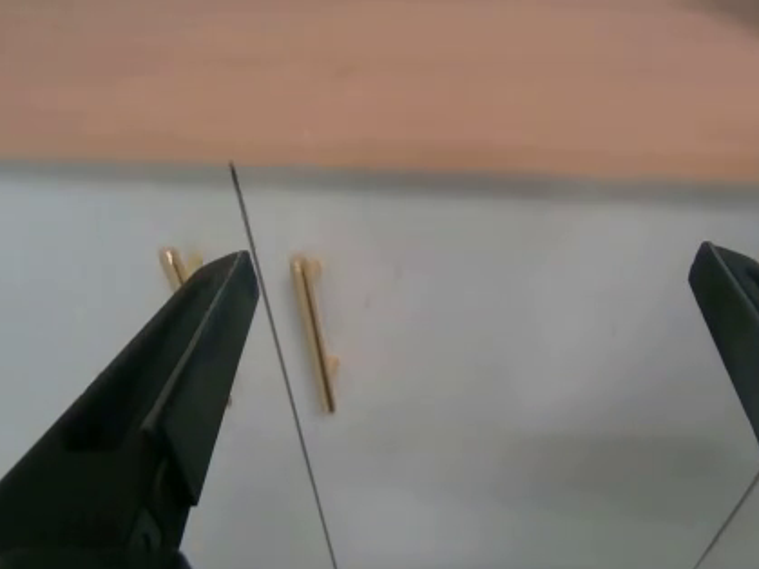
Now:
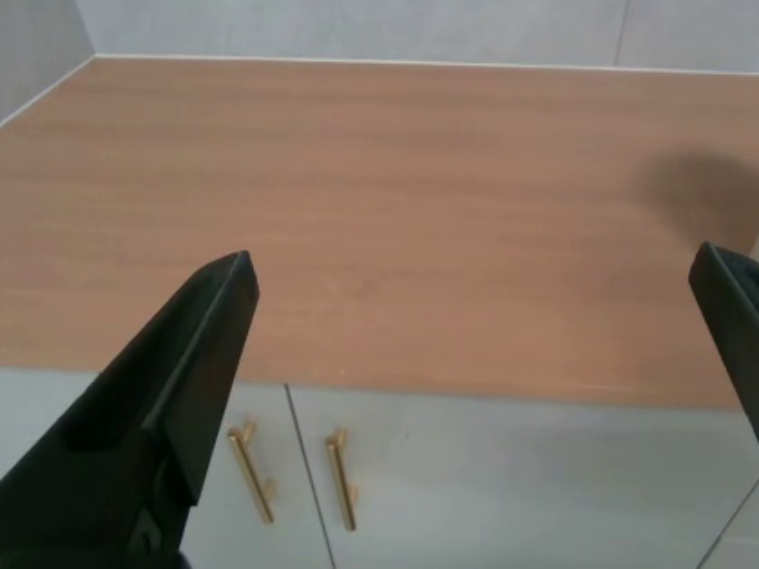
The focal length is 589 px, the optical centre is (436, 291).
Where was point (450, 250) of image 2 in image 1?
[454, 41]
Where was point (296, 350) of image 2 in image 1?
[245, 117]
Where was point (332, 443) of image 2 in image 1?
[298, 261]
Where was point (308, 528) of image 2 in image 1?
[282, 429]
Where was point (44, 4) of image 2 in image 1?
out of view
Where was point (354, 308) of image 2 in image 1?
[327, 84]
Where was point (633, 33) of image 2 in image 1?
out of view
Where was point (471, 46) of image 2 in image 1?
out of view
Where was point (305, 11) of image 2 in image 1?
out of view
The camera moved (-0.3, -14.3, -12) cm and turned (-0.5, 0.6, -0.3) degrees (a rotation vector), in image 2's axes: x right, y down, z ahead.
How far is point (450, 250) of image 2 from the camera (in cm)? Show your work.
Match in image 1: (454, 41)
Lens distortion: small
Corrected for the turn = (454, 41) rotated by (0.5, -0.6, 0.3) degrees = (449, 35)
Disparity in y = 35 - 250 = -215 px
Pixels from centre = 35 - 291 = -256 px
Depth = (focal length * move down - pixels from centre * move ahead) / disparity = (589 * (-14.3) - (-256) * (-12)) / (-215) = (-8422.7 - 3072) / (-215) = -11494.7 / (-215) = 53.5 cm
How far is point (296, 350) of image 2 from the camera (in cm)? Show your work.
Match in image 1: (245, 117)
Lens distortion: small
Corrected for the turn = (245, 117) rotated by (0.5, -0.6, 0.3) degrees = (239, 110)
Disparity in y = 110 - 350 = -240 px
Pixels from centre = 110 - 291 = -181 px
Depth = (focal length * move down - pixels from centre * move ahead) / disparity = (589 * (-14.3) - (-181) * (-12)) / (-240) = (-8422.7 - 2172) / (-240) = -10594.7 / (-240) = 44.1 cm
